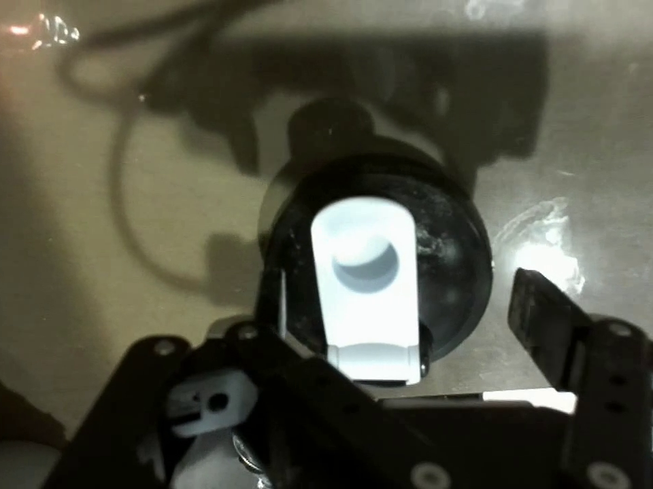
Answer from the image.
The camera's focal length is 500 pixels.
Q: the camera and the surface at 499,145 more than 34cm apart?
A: no
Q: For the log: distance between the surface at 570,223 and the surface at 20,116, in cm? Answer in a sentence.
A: My estimate is 24.2cm.
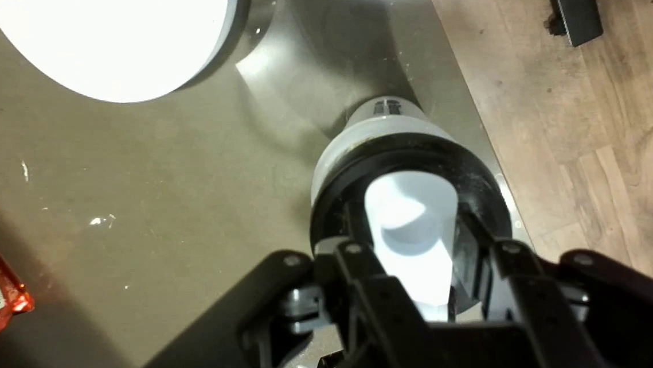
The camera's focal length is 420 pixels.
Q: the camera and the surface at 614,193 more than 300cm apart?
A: no
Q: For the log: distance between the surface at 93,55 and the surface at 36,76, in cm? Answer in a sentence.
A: My estimate is 12.5cm.
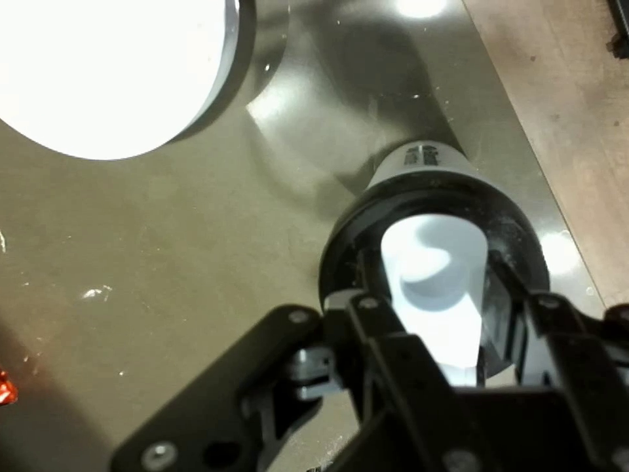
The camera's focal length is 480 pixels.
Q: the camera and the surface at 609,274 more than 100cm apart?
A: yes
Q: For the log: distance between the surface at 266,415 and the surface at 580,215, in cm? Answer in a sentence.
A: My estimate is 137.4cm.
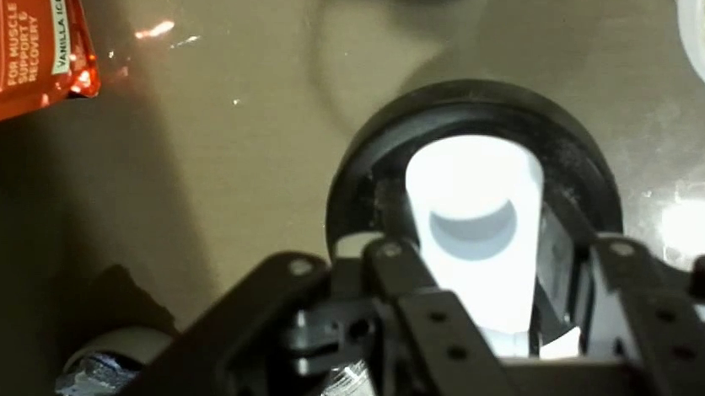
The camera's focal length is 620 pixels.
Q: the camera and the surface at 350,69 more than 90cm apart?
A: no
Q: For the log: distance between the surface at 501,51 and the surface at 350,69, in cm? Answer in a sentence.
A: My estimate is 9.6cm.
